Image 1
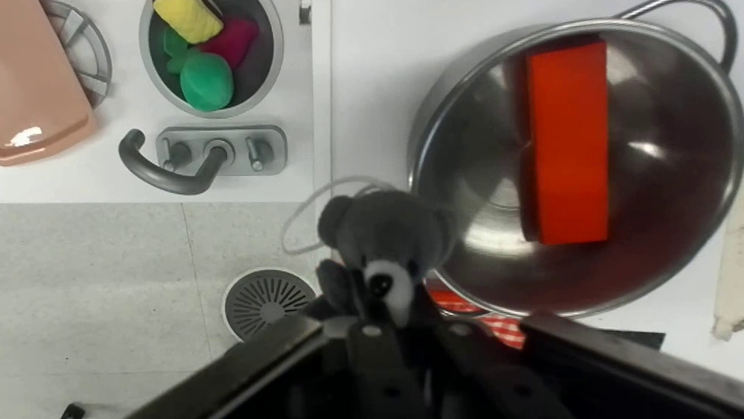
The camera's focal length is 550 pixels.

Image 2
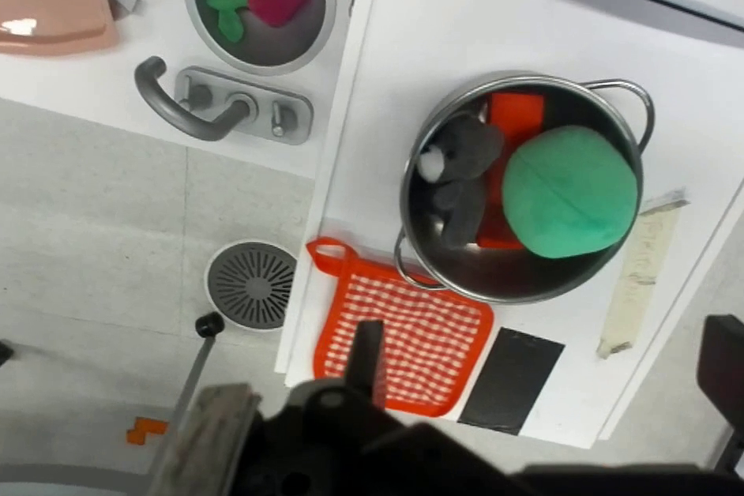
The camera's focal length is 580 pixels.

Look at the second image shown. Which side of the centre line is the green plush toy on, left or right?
Right
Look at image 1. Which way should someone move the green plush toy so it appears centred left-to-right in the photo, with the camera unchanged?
Right
